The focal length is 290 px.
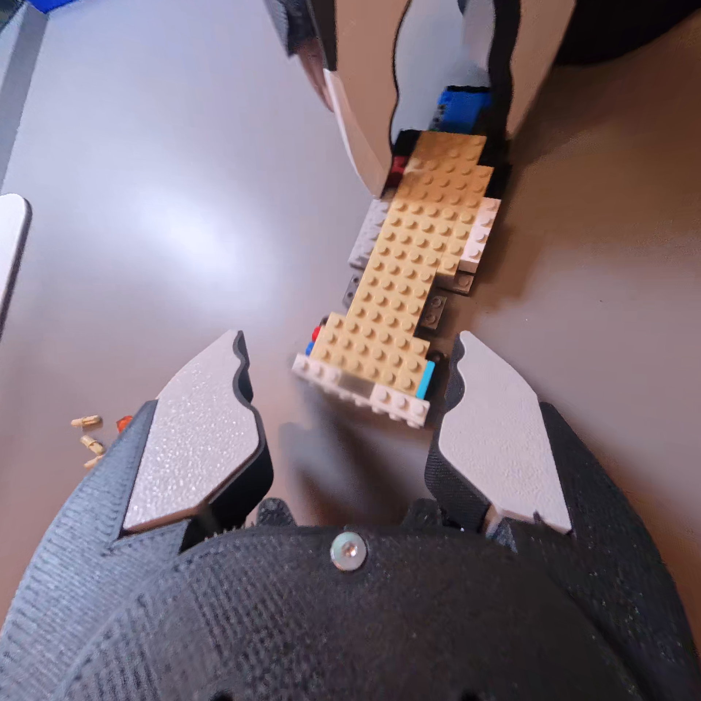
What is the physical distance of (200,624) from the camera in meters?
0.04

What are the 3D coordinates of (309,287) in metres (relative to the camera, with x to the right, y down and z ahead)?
(-0.024, -0.036, 0.170)

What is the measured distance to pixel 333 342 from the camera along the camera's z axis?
13.9cm

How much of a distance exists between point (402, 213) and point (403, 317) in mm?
54

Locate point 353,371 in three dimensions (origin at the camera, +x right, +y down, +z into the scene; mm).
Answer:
(1, 10, 133)

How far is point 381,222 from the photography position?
0.489 feet

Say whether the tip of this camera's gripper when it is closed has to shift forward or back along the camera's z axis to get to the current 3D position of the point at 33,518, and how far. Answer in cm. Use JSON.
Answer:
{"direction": "forward", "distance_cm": 3.5}

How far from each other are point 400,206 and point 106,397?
0.21 m

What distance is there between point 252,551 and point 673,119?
0.792ft

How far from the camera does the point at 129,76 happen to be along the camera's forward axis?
26.0 cm

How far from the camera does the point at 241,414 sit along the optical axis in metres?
0.08

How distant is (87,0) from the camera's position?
1.019 ft

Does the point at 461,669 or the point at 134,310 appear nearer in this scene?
the point at 461,669

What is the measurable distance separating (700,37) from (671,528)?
9.10 inches

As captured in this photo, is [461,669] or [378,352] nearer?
[461,669]

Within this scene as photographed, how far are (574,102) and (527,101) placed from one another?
5.3cm

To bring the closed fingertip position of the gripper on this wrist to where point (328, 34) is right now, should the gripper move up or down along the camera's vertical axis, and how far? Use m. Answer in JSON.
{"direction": "up", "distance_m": 0.097}

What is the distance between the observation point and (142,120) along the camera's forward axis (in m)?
0.24

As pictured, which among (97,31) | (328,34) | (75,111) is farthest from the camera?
(97,31)

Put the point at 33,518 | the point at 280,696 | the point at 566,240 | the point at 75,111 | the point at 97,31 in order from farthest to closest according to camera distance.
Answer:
the point at 97,31
the point at 75,111
the point at 33,518
the point at 566,240
the point at 280,696

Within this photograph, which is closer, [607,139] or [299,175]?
[607,139]

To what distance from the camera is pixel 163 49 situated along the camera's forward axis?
0.844ft

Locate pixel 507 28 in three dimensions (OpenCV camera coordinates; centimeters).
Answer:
(6.1, -12.5, 11.5)

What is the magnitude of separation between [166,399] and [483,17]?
0.683 ft

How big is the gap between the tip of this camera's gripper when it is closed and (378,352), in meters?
0.02

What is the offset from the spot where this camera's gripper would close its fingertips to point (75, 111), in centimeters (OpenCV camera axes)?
(-25.1, -21.0, 12.5)

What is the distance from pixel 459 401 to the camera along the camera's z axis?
88 millimetres
